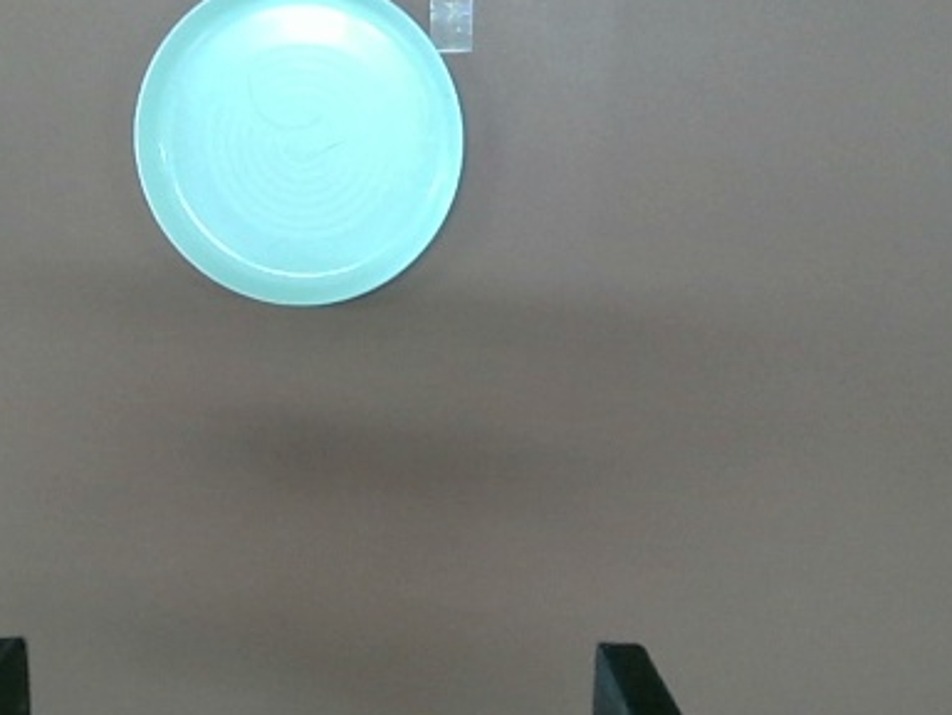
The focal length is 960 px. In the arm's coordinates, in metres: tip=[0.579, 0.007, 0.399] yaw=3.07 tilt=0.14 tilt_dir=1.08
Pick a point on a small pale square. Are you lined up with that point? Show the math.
Small pale square: at (451, 21)
Going straight down, the gripper lands at: (399, 260)
Gap right in the picture ≈ 0.031 m
Gap up in the picture ≈ 0.133 m
Picture right, in the arm's axes = (cos(yaw), sin(yaw)) = (cos(3.07), sin(3.07)) = (-0.997, 0.072)
Picture up, in the arm's axes = (-sin(yaw), cos(yaw)) = (-0.072, -0.997)
Move = gap right · picture right + gap up · picture up = 0.031 · (-0.997, 0.072) + 0.133 · (-0.072, -0.997) = (-0.040, -0.130) m
Goal = tip + move = (0.579, 0.007) + (-0.040, -0.130) = (0.539, -0.123) m
Distance to move = √((-0.040)² + (-0.130)²) = 0.136 m
Lined up (within 0.02 m)? 0.136 ≥ 0.02, so no
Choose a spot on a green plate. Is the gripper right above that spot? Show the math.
Green plate: at (300, 137)
Going straight down, the gripper lands at: (399, 260)
Gap right in the picture ≈ -0.055 m
Gap up in the picture ≈ 0.069 m
Picture right, in the arm's axes = (cos(yaw), sin(yaw)) = (cos(3.07), sin(3.07)) = (-0.997, 0.072)
Picture up, in the arm's axes = (-sin(yaw), cos(yaw)) = (-0.072, -0.997)
Move = gap right · picture right + gap up · picture up = -0.055 · (-0.997, 0.072) + 0.069 · (-0.072, -0.997) = (0.050, -0.073) m
Goal = tip + move = (0.579, 0.007) + (0.050, -0.073) = (0.629, -0.066) m
Distance to move = √(0.050² + (-0.073)²) = 0.088 m
Lined up (within 0.02 m)? 0.088 ≥ 0.02, so no
